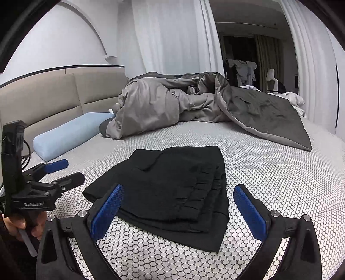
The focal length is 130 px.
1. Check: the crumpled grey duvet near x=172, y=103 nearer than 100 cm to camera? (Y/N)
Y
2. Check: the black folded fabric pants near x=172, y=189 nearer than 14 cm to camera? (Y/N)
N
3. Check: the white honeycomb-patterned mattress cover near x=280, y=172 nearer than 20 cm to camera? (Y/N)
N
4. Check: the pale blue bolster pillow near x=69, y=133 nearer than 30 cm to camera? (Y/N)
N
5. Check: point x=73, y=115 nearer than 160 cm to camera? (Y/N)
Y
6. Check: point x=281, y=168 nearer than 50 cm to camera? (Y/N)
Y
